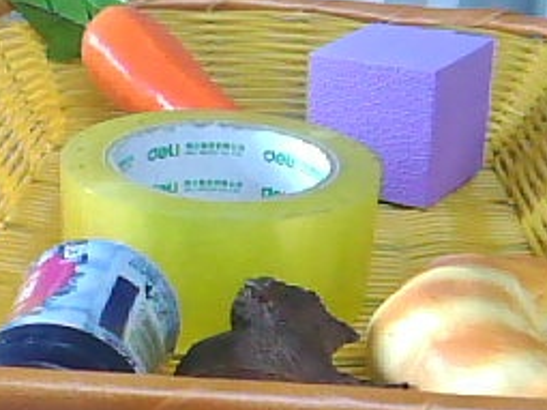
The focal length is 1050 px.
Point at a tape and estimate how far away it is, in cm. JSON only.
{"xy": [127, 192], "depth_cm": 34.0}
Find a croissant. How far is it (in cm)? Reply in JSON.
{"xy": [470, 327], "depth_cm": 27.0}
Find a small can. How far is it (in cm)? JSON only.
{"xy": [95, 305], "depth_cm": 26.6}
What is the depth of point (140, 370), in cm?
25.9
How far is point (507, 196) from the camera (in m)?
0.47
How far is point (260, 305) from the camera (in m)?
0.30
